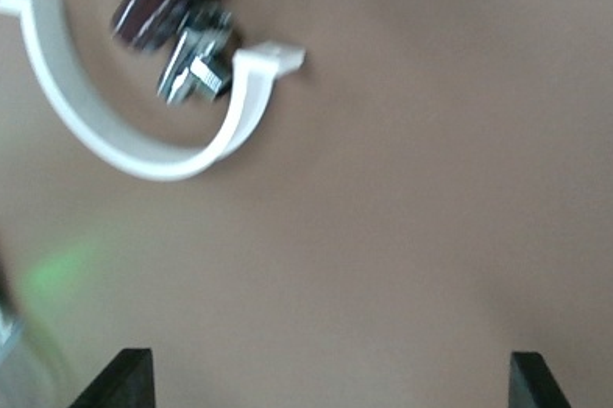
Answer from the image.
required lateral move for the white curved clip seen at (95, 125)	Left.
TCP to the white curved clip seen at (95, 125) along tool axis	8.4 inches.
